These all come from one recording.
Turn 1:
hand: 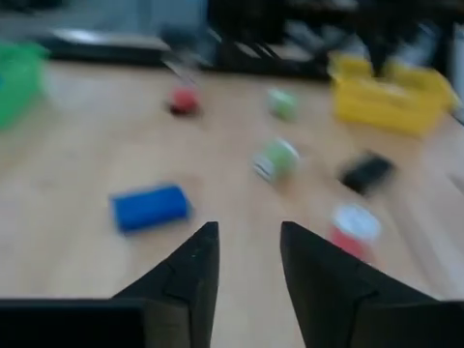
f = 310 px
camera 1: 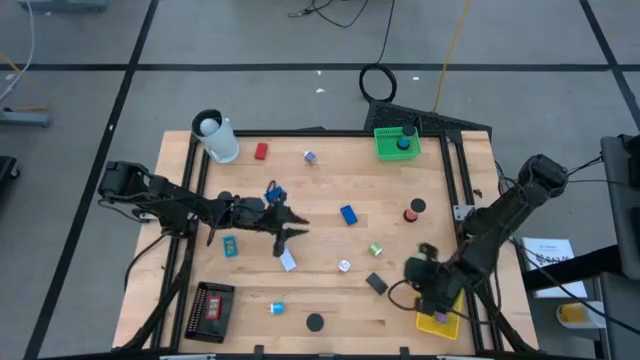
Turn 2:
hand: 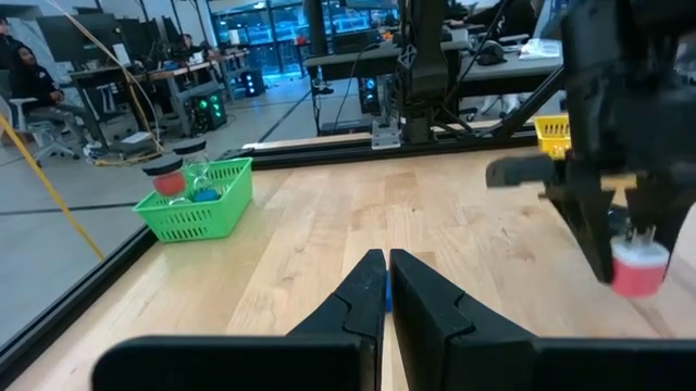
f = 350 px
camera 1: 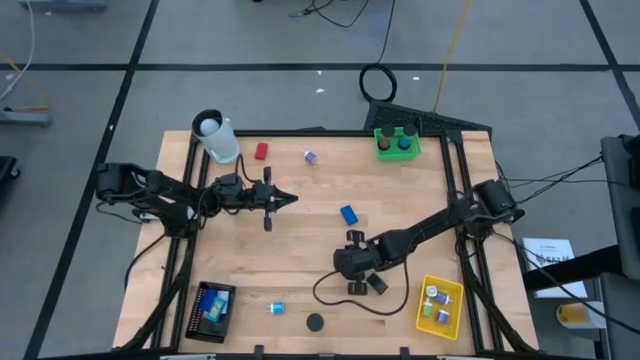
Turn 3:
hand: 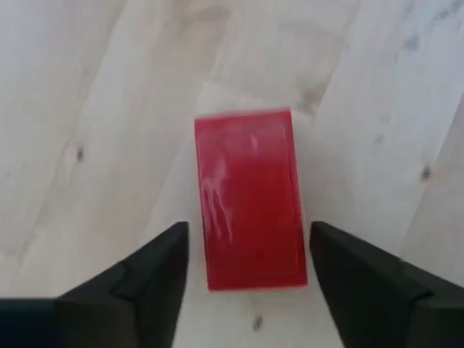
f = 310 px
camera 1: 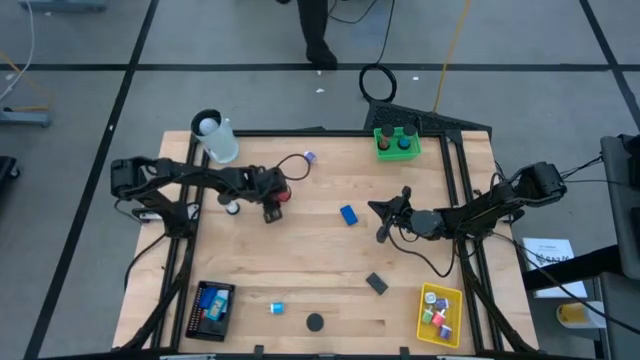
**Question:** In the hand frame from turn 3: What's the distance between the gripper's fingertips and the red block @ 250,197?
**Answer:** about 0.8 in

